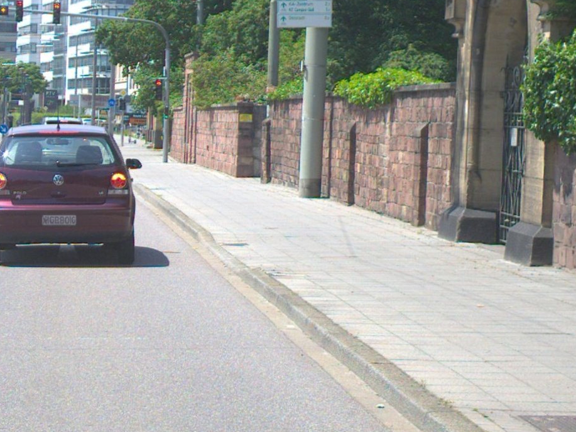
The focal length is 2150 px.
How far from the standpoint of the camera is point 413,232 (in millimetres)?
27001

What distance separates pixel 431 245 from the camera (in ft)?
81.4

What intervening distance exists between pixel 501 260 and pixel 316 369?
374 inches

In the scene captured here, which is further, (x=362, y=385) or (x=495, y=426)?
(x=362, y=385)

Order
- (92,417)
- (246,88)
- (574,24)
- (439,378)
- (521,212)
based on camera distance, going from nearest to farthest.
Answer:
1. (92,417)
2. (439,378)
3. (574,24)
4. (521,212)
5. (246,88)

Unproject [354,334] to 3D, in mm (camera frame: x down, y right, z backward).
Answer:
(782, 441, -14342)

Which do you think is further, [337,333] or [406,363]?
[337,333]

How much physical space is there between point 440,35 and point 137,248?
55556 mm

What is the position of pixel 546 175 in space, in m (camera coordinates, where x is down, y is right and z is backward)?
(-0.42, 2.68, -22.57)

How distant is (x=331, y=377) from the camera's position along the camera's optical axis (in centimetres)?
1269

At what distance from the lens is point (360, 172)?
3827cm

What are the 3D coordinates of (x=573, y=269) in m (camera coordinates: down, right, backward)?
(0.51, 2.79, -21.30)

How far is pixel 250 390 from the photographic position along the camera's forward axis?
12.2m

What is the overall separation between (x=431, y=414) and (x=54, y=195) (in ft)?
37.0

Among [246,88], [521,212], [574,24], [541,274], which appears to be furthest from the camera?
[246,88]

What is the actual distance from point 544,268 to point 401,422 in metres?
10.5

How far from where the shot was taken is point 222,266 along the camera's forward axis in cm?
2200

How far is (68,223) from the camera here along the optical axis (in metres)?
21.6

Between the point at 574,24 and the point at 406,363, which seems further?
the point at 574,24

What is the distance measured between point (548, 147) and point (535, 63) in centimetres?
341

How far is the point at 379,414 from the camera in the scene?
443 inches

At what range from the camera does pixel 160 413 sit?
11.1 m

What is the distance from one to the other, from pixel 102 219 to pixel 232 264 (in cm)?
165
